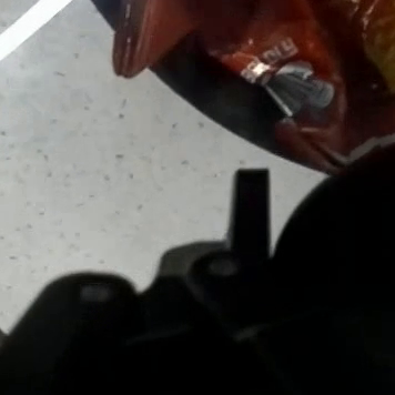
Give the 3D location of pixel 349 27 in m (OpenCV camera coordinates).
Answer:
(0.049, -0.054, 0.253)

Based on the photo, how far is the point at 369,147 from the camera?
0.26 metres

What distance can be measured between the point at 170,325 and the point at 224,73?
0.16 meters

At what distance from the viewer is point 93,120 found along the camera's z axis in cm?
34.4

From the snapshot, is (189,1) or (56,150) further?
(56,150)

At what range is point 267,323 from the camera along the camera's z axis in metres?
0.10

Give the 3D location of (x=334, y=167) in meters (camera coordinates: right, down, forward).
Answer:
(0.043, -0.010, 0.250)

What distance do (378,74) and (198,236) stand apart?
0.480ft

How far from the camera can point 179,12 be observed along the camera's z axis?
0.23 metres

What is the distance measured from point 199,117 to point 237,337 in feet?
0.80

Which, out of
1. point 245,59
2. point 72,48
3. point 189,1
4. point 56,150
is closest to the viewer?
point 189,1

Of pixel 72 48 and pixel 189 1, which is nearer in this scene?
pixel 189 1

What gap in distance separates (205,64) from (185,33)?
23mm

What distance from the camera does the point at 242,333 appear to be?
4.04 inches

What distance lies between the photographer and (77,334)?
109 millimetres

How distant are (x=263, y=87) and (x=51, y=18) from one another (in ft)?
0.34

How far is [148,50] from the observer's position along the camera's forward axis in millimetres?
239

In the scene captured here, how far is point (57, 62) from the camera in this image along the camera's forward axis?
0.33 m

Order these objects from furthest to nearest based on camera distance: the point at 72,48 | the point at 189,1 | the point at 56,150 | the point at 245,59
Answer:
the point at 56,150
the point at 72,48
the point at 245,59
the point at 189,1

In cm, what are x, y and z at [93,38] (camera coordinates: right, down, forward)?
(-4.1, -6.3, 32.1)

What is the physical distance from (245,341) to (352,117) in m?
0.16

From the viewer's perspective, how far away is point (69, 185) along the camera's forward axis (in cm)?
36.5
